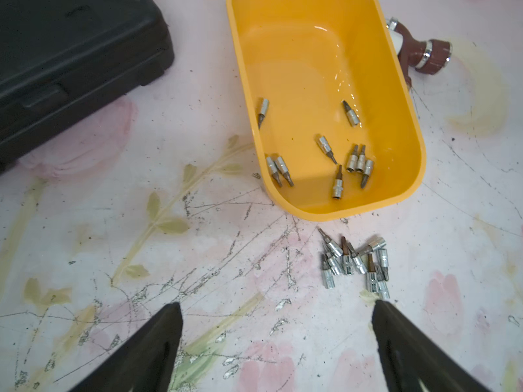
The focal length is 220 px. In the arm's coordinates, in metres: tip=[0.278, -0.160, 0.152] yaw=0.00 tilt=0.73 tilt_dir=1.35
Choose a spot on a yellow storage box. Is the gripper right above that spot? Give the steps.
Yellow storage box: pixel (307, 68)
Spot straight below the gripper: (252, 276)
Offset right in the image ≈ 0.062 m
Offset up in the image ≈ 0.232 m
Image right, in the arm's axes = (cos(yaw), sin(yaw)) = (cos(0.00), sin(0.00)) = (1.000, 0.000)
Image up, in the arm's axes = (-sin(yaw), cos(yaw)) = (0.000, 1.000)
Move = offset right · image right + offset up · image up = 0.062 · (1.000, 0.000) + 0.232 · (0.000, 1.000) = (0.062, 0.232) m
New position = tip + move = (0.278, -0.160) + (0.062, 0.232) = (0.340, 0.072) m
Length of the move = √(0.062² + 0.232²) = 0.240 m
Lined up (within 0.02 m)? 0.240 ≥ 0.02, so no
